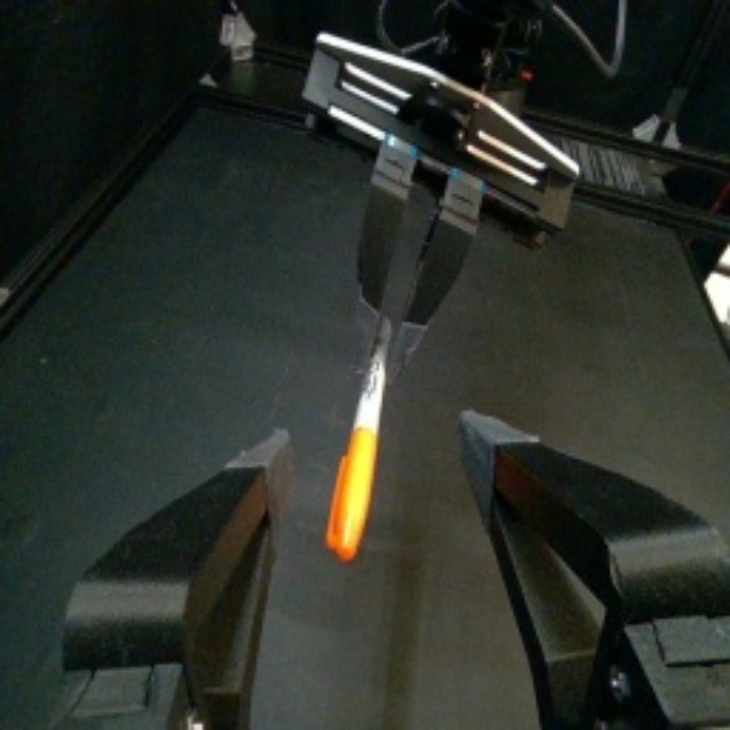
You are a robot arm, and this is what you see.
<question>What's the distance to the spot at (206, 35) from the camera position? Tell me briefly.</question>
<answer>It's about 0.714 metres away.</answer>
<question>At what distance from the camera does the spot at (283, 585) appear? Tell me briefly.</question>
<answer>Depth: 0.319 metres.</answer>
<question>Which sits closer to the camera, the spot at (158, 326) or the spot at (389, 700), in this frame? Tell me briefly.</question>
<answer>It looks like the spot at (389, 700) is nearer.</answer>
<question>Give the 3D distance separating the spot at (21, 175) and the spot at (206, 35). Tell me briefly.</question>
<answer>Around 0.381 metres, point to point.</answer>
<question>Depth of the spot at (323, 297) from the viewer? Tell me briefly.</question>
<answer>0.478 metres.</answer>
